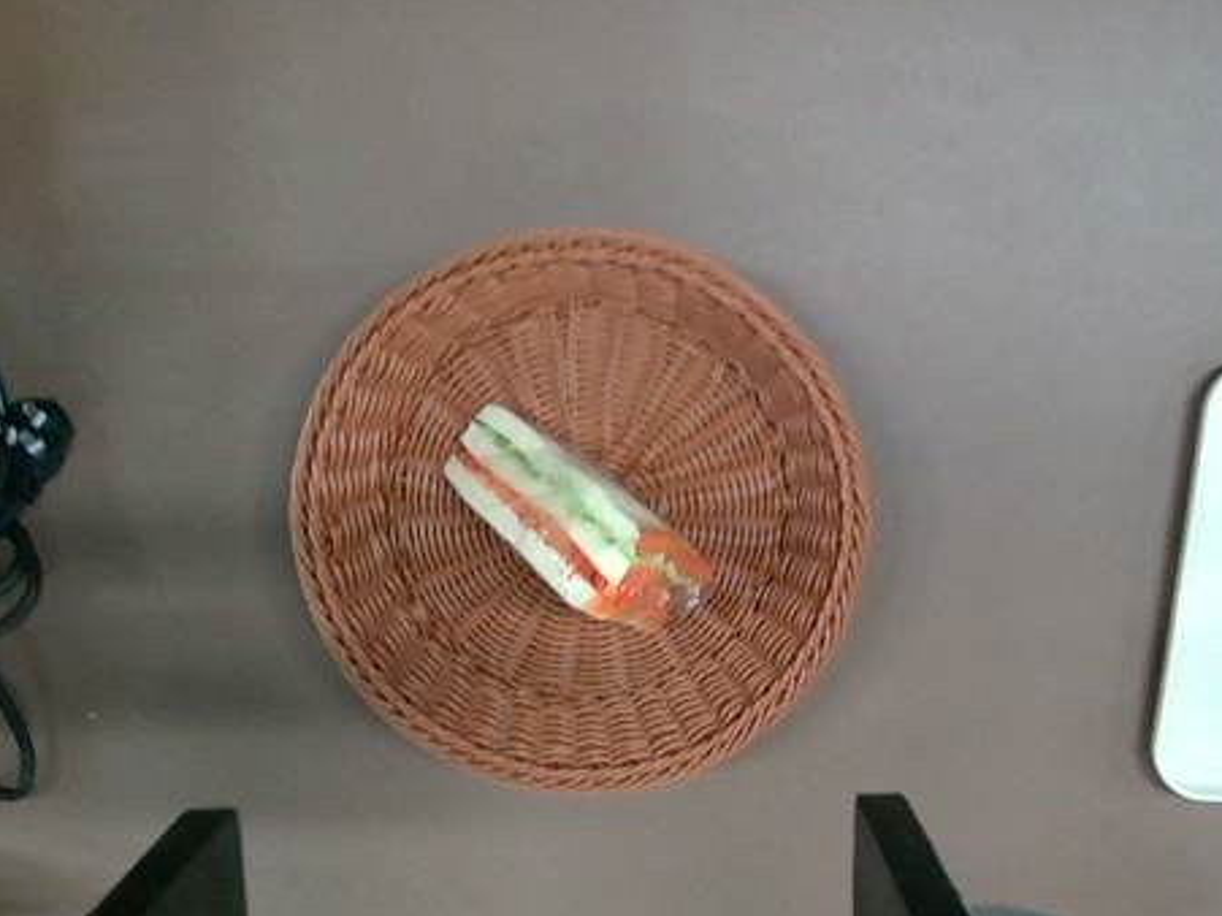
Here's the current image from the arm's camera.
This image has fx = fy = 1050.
Compared to 0.4 metres, is the reddish-brown wicker basket located at 432,581 wider?
A) Yes B) No
B
